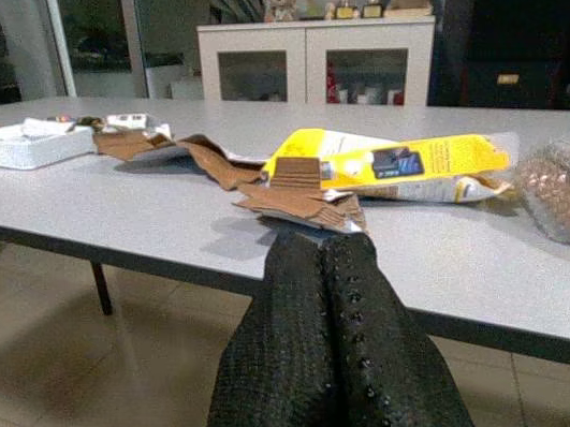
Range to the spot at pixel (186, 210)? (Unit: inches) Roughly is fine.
The camera is 16 in from the spot at pixel (186, 210).
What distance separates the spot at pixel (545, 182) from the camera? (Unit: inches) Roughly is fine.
Looks like 13 in.
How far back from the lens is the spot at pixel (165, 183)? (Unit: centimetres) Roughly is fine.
It's 47 cm away.
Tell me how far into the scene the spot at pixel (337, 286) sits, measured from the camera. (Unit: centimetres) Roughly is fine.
It's roughly 8 cm from the lens.
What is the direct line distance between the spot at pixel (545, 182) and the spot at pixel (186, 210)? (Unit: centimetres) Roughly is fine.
Somewhere around 30 cm.
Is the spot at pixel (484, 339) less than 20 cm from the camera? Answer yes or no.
No.
